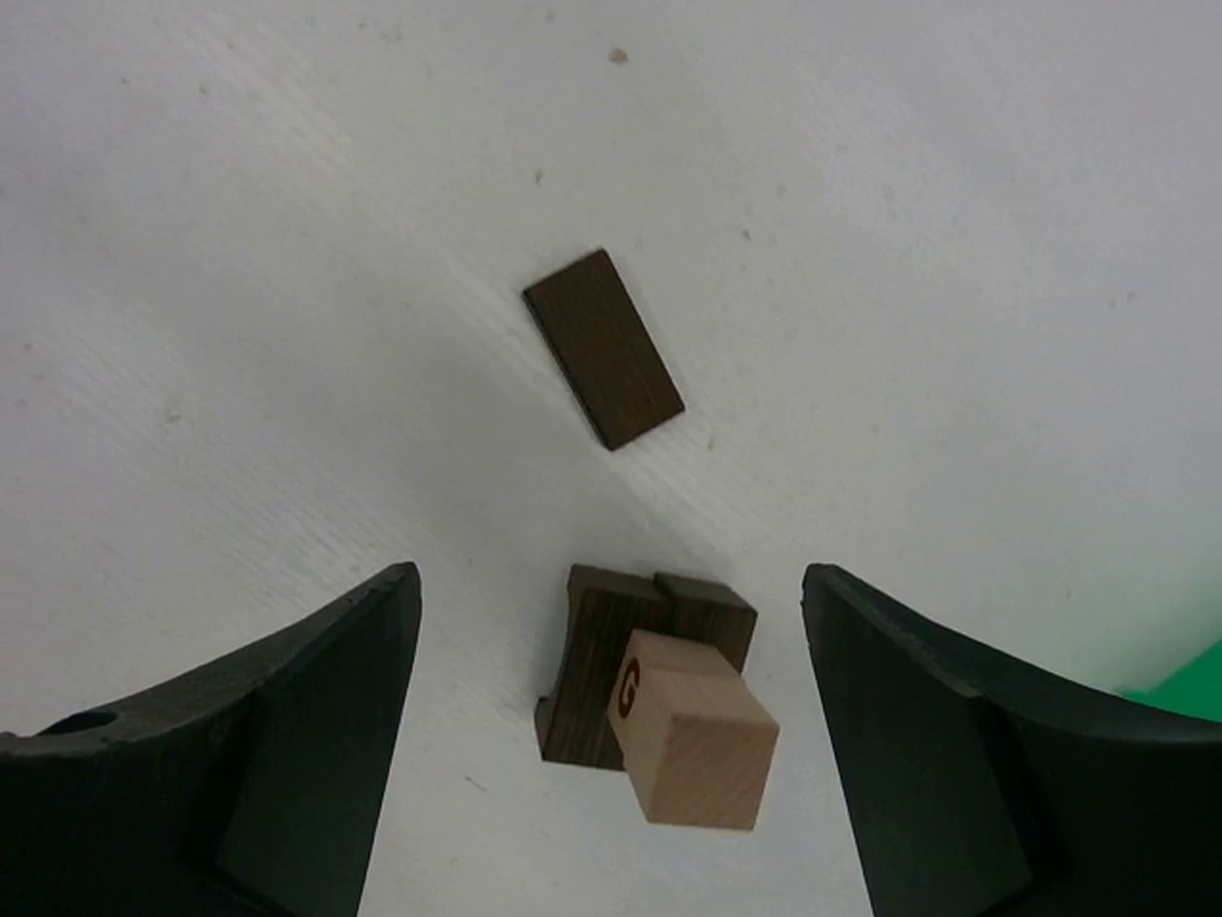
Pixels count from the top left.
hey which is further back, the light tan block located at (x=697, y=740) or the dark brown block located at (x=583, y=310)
The dark brown block
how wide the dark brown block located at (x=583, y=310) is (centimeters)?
2.9 cm
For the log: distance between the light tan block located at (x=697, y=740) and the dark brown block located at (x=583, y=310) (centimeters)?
13.2 cm
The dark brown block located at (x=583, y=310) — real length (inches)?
2.3 in
